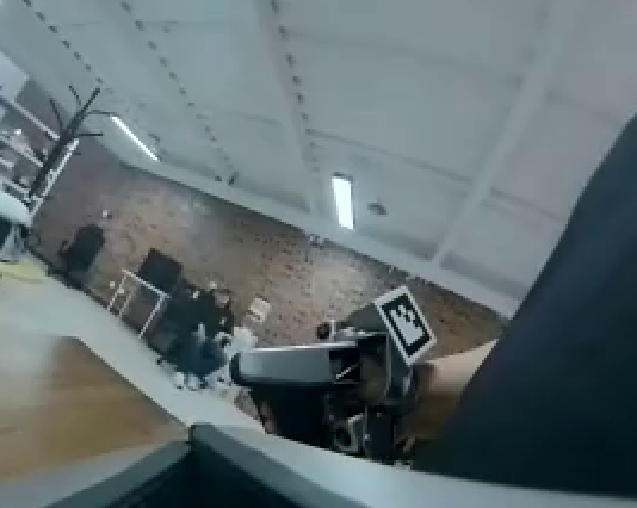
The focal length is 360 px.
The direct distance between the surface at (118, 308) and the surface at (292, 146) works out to 3.24 m.
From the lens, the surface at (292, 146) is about 3.69 m away.
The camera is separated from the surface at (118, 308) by 4.46 m.
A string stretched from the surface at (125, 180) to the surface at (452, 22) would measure 4.94 m.
